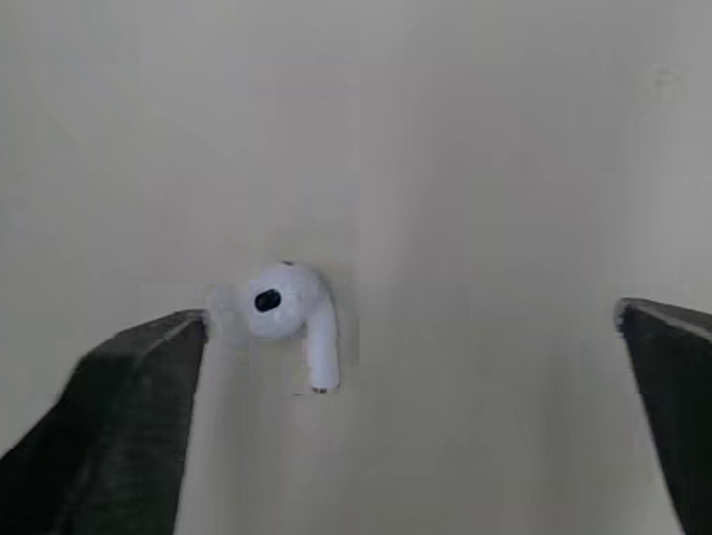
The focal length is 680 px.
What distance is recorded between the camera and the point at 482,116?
0.123 m

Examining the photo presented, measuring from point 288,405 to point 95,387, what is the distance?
6.0 centimetres

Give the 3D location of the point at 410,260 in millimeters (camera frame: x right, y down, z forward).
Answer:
(10, -1, 126)

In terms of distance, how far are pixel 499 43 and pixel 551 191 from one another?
29mm

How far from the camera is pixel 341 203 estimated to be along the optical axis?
0.126 metres

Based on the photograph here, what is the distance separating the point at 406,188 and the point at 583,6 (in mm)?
47

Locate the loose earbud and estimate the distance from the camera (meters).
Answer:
(282, 313), 0.121 meters

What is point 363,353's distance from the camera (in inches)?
5.02

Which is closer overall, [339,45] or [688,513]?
[688,513]

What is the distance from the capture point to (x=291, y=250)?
127mm

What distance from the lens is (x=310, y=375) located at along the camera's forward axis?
0.416 feet

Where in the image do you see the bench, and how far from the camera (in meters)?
(497,50), 0.122 meters

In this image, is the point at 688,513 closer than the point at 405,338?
Yes

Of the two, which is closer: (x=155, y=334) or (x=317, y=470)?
(x=155, y=334)

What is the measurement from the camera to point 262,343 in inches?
4.99

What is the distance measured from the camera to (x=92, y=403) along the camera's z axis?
0.228ft

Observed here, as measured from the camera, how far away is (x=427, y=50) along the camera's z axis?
0.123 meters

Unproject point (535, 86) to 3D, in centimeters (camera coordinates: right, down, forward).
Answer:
(3.3, -3.3, 12.2)

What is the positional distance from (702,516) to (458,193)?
6.7cm
